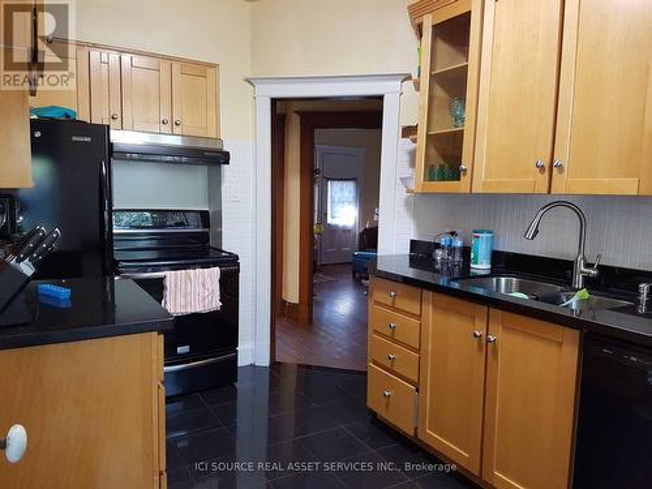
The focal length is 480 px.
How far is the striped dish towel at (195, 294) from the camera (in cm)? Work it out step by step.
Opposite edges: (163, 291), (220, 291)
Real size parallel to the image plane: about 34.2 cm
Size in the image = 220 - 163 = 57 px
Distance = focal length * real size / size in the image = 480 * 34.2 / 57 = 288.0 cm
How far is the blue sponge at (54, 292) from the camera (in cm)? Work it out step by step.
Opposite edges: (37, 287), (70, 294)
Real size parallel to the image plane: about 11.2 cm
Size in the image = sqrt((70 - 37)^2 + (294 - 287)^2) = 34 px
Distance = focal length * real size / size in the image = 480 * 11.2 / 34 = 158.1 cm
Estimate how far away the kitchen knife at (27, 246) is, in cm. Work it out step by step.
Opposite edges: (10, 261), (44, 227)
Real size parallel to the image plane: about 13.9 cm
Size in the image = sqrt((44 - 10)^2 + (261 - 227)^2) = 48 px
Distance = focal length * real size / size in the image = 480 * 13.9 / 48 = 139.0 cm
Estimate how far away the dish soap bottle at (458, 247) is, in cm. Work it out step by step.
Opposite edges: (457, 231), (456, 263)
Real size parallel to the image plane: about 17.8 cm
Size in the image = sqrt((457 - 456)^2 + (263 - 231)^2) = 32 px
Distance = focal length * real size / size in the image = 480 * 17.8 / 32 = 267.0 cm
